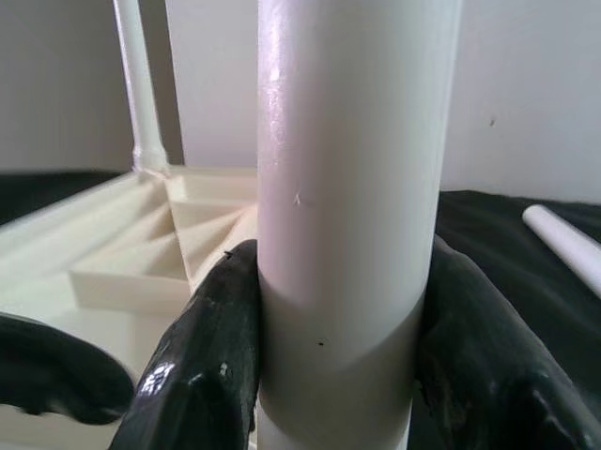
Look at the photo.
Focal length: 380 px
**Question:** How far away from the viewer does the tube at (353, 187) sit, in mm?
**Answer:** 61 mm

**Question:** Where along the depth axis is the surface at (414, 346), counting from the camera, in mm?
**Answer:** 73 mm

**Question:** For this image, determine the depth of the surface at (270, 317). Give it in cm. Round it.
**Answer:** 7 cm

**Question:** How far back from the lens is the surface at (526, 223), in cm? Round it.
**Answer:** 47 cm

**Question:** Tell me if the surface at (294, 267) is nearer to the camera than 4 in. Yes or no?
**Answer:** yes

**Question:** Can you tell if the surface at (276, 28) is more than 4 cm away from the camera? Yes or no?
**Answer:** yes

